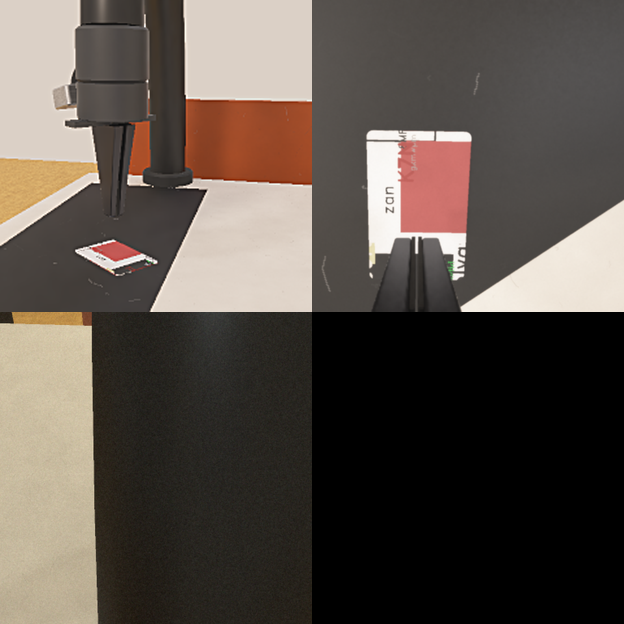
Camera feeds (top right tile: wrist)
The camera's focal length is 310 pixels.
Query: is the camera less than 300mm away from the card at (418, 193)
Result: Yes.
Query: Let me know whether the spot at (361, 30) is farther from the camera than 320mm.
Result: No.
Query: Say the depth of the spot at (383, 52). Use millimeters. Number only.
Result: 145
